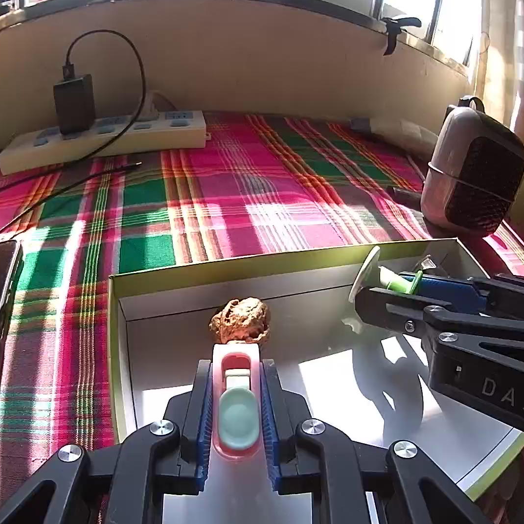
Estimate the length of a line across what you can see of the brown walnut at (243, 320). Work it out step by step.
True size ≈ 2.8 cm
Edges: (210, 320), (269, 320)
Size in pixels = 269 - 210 = 59 px
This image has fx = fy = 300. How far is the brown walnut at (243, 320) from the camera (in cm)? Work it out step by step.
Depth = focal length × true size / size in pixels = 300 × 2.8 / 59 = 14.2 cm
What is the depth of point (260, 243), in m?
0.208
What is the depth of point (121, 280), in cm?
13.5
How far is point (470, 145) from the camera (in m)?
0.183
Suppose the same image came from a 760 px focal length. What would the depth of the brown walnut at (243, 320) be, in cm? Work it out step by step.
Depth = focal length × true size / size in pixels = 760 × 2.8 / 59 = 36.1 cm
